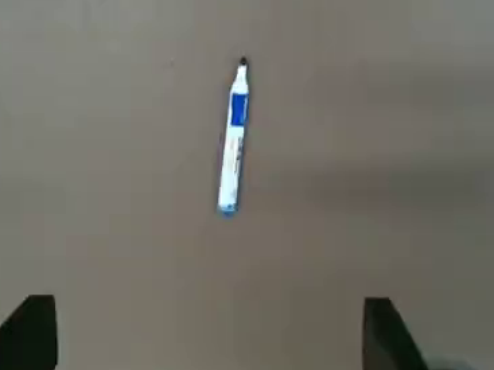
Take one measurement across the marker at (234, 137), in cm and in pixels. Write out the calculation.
True size ≈ 13.6 cm
Edges: (226, 214), (243, 58)
Apparent size = √((243 - 226)² + (214 - 58)²) = 157 px
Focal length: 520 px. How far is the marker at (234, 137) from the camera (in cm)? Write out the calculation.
Depth = focal length · true size / apparent size = 520 · 13.6 / 157 = 45.0 cm
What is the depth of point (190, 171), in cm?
46.2
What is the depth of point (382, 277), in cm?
47.4
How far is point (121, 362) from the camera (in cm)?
49.3
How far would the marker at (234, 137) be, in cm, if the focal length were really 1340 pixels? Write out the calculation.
Depth = focal length · true size / apparent size = 1340 · 13.6 / 157 = 116.1 cm
